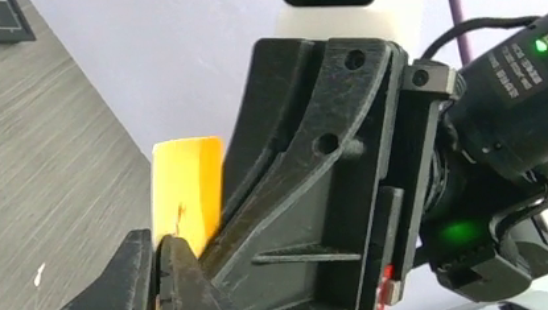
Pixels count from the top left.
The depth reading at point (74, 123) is 65 cm.
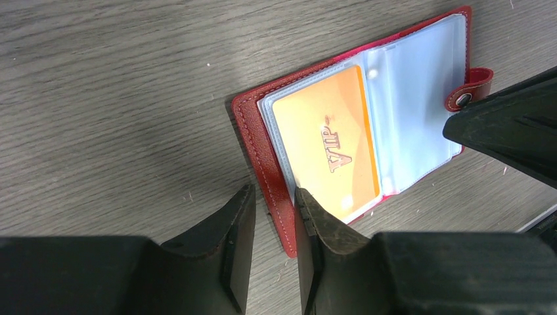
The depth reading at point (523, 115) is 14 cm.
